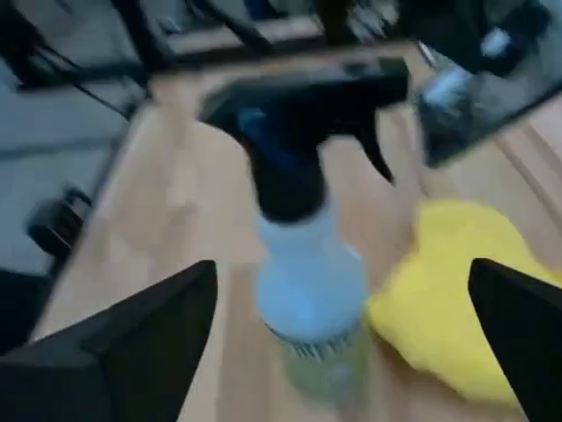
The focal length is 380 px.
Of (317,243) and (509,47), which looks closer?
(317,243)

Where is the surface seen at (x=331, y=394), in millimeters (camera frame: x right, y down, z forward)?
(38, 135, 274)

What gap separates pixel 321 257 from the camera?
188 millimetres

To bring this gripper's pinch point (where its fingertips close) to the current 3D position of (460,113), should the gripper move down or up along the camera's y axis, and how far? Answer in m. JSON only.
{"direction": "up", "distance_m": 0.083}

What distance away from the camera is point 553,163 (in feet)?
1.367

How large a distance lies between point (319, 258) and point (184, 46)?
773mm

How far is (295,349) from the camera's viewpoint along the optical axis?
22.5 cm

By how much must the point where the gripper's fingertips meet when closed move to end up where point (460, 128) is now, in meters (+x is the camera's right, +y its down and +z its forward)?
(0.097, -0.073, 0.129)

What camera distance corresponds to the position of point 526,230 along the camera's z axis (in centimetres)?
35.9

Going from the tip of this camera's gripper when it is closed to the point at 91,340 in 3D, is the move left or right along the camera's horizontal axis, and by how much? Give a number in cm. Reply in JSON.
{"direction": "left", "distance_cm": 5.0}

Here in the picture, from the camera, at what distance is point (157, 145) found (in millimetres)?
588

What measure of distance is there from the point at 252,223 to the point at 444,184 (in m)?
0.227

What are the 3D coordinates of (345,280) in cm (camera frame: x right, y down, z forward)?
(3.6, 3.8, 20.3)

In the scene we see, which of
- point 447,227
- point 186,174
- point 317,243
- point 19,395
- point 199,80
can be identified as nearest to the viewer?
point 19,395

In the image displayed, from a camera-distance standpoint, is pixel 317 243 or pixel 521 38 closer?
pixel 317 243

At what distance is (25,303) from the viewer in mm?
417

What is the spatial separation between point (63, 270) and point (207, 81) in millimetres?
425

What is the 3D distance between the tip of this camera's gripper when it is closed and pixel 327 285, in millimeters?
91

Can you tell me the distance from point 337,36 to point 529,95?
56.7 centimetres

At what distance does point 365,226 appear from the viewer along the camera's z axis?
402mm

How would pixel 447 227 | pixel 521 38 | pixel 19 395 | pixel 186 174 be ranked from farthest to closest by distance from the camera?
pixel 186 174 → pixel 447 227 → pixel 521 38 → pixel 19 395

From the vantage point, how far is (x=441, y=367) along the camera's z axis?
0.851ft

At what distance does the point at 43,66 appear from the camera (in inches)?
31.30

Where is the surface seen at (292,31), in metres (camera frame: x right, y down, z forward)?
(0.024, -0.369, 0.773)

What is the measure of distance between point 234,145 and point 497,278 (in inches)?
19.41

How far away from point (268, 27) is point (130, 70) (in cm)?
29.5

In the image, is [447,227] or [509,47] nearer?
[509,47]
